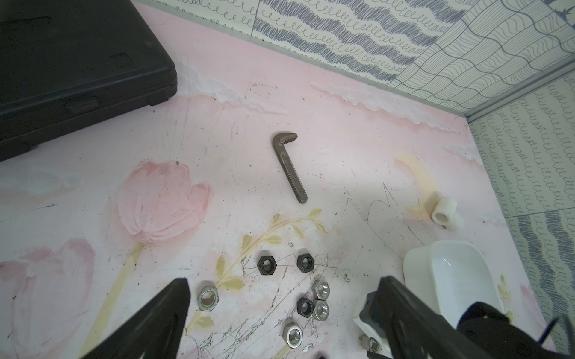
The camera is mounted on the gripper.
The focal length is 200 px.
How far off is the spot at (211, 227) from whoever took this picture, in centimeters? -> 30.8 cm
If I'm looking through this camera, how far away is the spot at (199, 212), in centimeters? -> 30.9 cm
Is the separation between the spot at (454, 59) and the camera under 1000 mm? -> yes
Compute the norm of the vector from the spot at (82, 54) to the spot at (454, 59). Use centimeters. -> 81.6 cm
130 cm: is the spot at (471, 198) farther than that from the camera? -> no
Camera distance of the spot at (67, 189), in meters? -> 0.263 m
